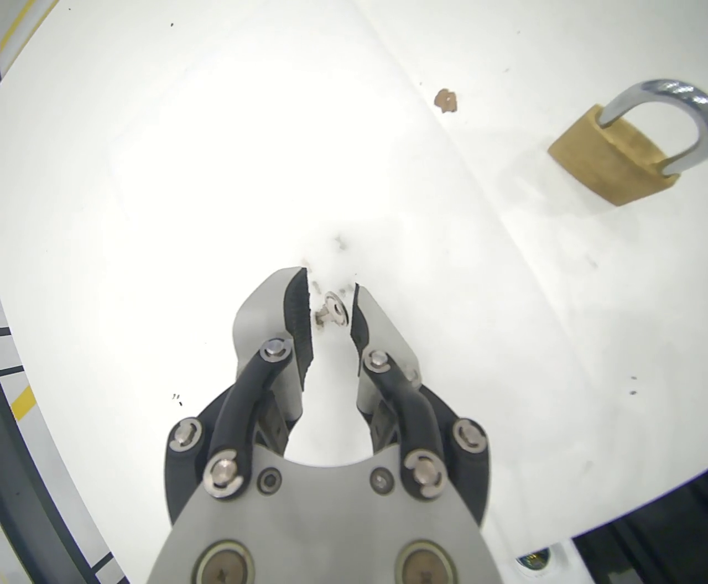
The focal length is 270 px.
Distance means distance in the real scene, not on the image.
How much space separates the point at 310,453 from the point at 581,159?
0.694 feet

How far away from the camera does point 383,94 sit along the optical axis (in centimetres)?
14.5

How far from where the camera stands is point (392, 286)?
14.5cm

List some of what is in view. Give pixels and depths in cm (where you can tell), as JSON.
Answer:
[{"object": "counter", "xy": [165, 165], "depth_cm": 18.1}, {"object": "key", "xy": [333, 309]}, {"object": "lock", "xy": [611, 162], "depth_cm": 10.7}]

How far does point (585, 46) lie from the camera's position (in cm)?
12.0

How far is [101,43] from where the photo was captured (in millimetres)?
197

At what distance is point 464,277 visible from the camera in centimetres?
13.7

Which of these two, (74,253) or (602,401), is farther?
(74,253)

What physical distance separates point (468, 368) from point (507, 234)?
2.85 inches

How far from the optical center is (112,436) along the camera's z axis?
0.647ft

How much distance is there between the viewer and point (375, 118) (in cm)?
14.6

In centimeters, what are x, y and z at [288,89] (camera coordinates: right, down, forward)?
(-2.9, -12.7, 15.8)

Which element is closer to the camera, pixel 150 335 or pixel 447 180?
pixel 447 180

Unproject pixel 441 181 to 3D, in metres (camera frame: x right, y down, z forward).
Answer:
(0.056, -0.060, 0.139)

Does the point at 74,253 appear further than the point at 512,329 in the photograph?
Yes

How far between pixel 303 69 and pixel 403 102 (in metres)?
0.066

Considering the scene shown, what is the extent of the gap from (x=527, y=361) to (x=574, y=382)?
0.025 meters

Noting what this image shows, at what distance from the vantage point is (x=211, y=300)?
17.3 cm
